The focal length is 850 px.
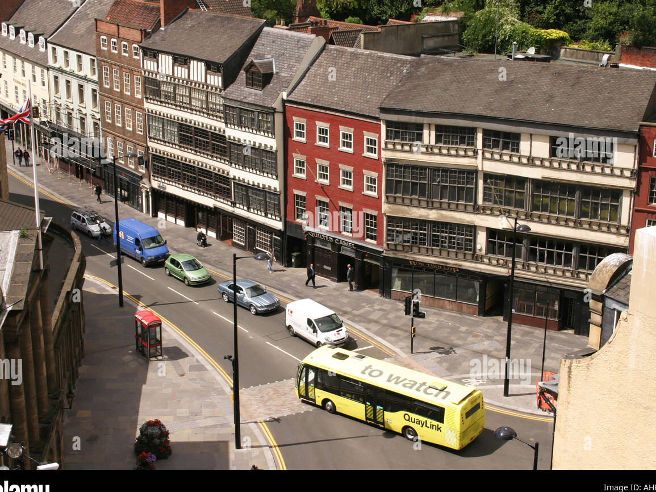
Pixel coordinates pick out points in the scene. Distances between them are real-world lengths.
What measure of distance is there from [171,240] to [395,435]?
32.6m

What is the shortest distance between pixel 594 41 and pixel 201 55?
37.6 metres

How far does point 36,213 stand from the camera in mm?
28999

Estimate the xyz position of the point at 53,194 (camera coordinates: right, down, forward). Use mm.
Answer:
(-24156, -4526, 74655)

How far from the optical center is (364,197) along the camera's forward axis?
175 ft

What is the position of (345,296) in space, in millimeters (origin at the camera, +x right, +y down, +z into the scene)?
(1126, 3249, 54046)

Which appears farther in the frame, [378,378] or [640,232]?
[378,378]

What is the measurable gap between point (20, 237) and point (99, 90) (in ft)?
164

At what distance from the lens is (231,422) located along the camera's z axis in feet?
127

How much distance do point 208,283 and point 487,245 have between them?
18.7 meters

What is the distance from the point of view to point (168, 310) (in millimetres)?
52044

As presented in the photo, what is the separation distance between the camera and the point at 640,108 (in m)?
44.1

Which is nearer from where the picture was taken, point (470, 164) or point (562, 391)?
point (562, 391)

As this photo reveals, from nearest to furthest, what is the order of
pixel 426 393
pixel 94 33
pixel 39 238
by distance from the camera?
pixel 39 238, pixel 426 393, pixel 94 33

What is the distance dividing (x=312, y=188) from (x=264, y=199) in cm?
466

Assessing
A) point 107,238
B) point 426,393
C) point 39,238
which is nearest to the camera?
point 39,238

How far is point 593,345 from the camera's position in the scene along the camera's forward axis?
23652 millimetres

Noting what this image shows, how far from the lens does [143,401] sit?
133 ft

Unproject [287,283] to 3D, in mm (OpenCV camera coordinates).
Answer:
(-2677, 2509, 56196)

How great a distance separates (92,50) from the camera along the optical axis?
75.2 metres

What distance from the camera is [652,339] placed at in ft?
53.8

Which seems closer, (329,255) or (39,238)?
(39,238)
